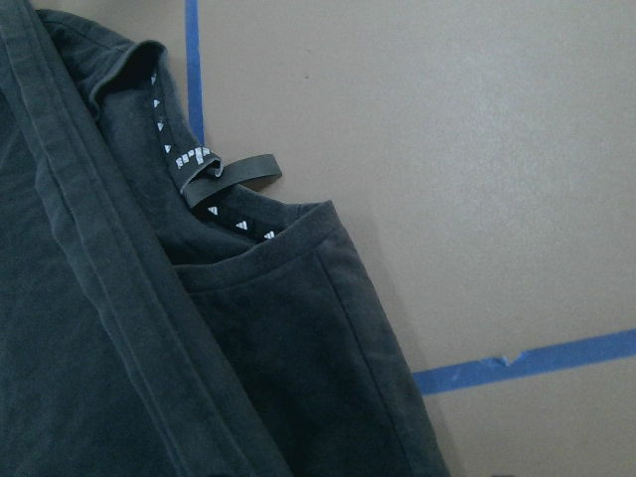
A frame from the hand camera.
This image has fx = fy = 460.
Query: Let me know the depth of the surface at (489, 193).
[A] 6.0 inches
[B] 8.7 inches
Result: B
Query: Work out how far the surface at (278, 39) is from the camera's viewpoint.
[A] 23.8 inches
[B] 11.8 inches
Result: B
Query: Range to the surface at (562, 377)?
[A] 4.8 inches
[B] 7.2 inches
Result: B
Query: Find the distance between the surface at (431, 73) and the camera.
[A] 10.2 inches
[B] 5.0 inches
Result: A
Query: ok so the surface at (487, 286) and the surface at (29, 44), which one is further away from the camera in this shot
[A] the surface at (29, 44)
[B] the surface at (487, 286)
Result: A
